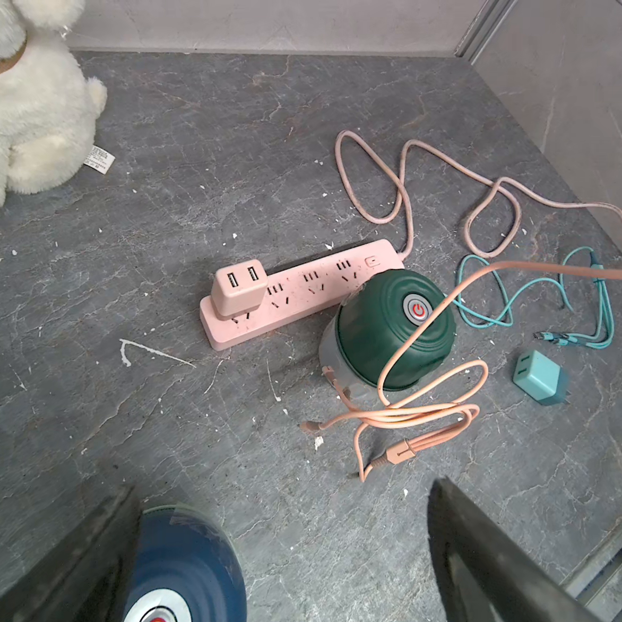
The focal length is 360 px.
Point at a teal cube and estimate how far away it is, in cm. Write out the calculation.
Position in the image: (541, 379)
Endpoints: (529, 395), (555, 363)
Size in pixels = √((555 - 529)² + (395 - 363)²) = 41 px
Real size ≈ 4.5 cm
Depth = focal length · real size / size in pixels = 360 · 4.5 / 41 = 39.5 cm
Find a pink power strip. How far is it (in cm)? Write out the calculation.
Position in the image: (311, 286)
Endpoints: (292, 268), (310, 314)
Size in pixels = √((310 - 292)² + (314 - 268)²) = 49 px
Real size ≈ 4.8 cm
Depth = focal length · real size / size in pixels = 360 · 4.8 / 49 = 35.3 cm
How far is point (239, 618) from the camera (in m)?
0.170
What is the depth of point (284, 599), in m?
0.265
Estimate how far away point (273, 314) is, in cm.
33.3
